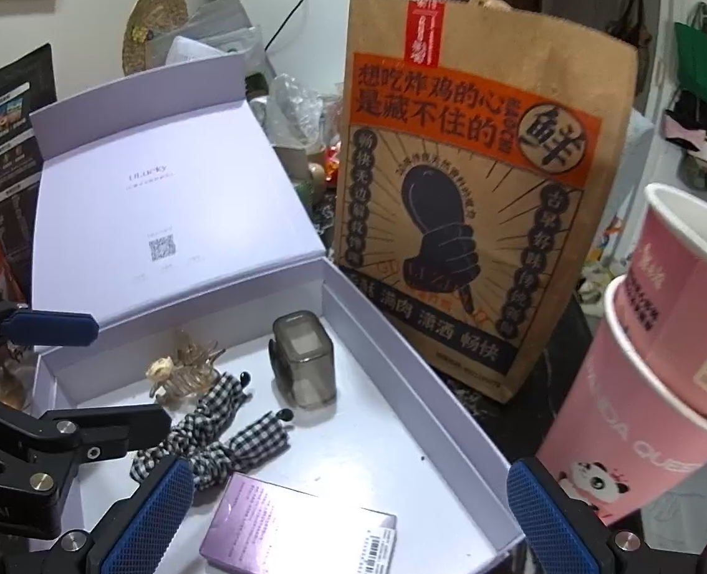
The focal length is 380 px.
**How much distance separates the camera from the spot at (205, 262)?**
About 9.9 inches from the camera.

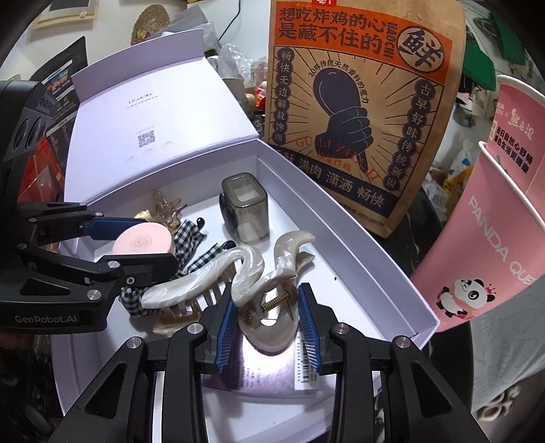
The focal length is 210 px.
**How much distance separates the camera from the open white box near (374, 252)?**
About 4.6 inches from the camera.

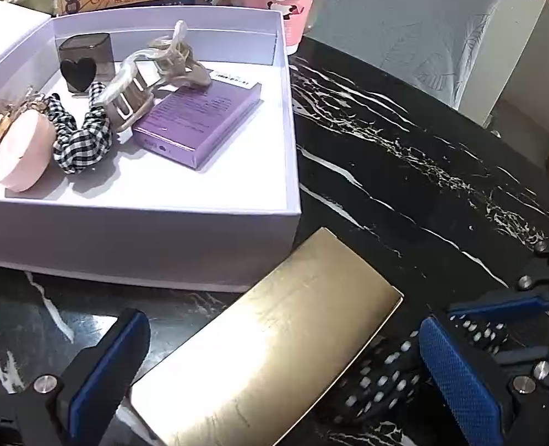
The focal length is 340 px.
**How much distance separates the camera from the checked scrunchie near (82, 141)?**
About 6.3 inches from the camera.

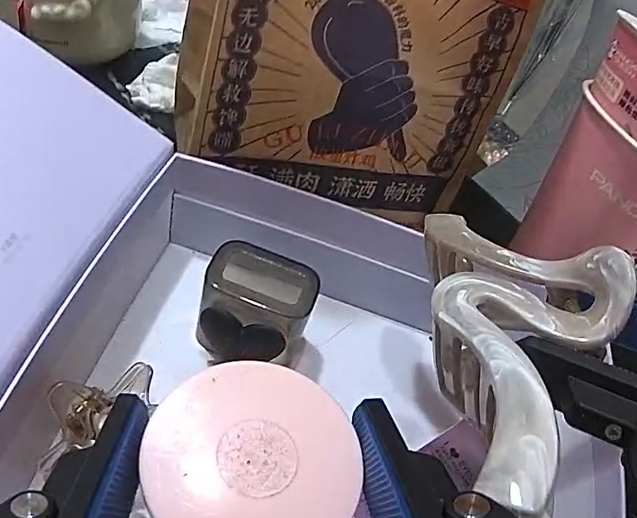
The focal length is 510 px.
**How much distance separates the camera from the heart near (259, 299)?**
About 7.5 inches from the camera.

